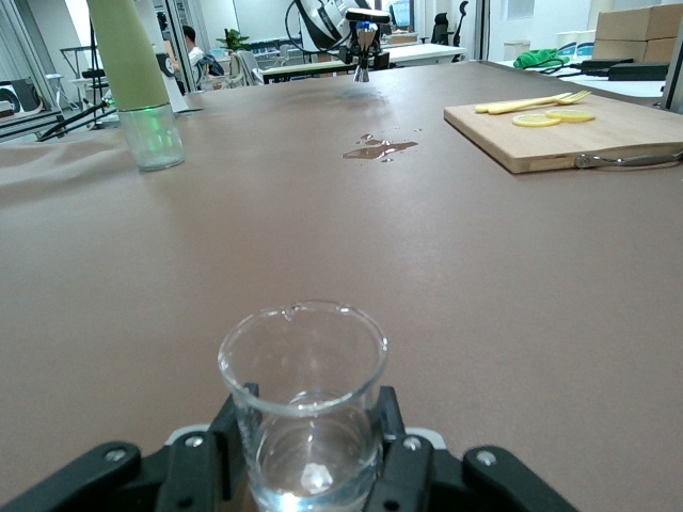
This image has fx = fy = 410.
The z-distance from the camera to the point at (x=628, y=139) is 41.7 centimetres.
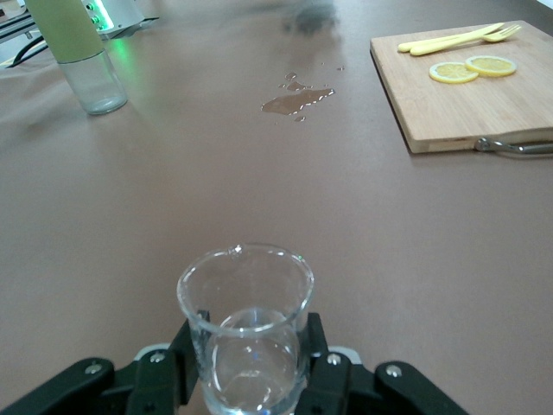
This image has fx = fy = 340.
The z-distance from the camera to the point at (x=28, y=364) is 22.7 centimetres.
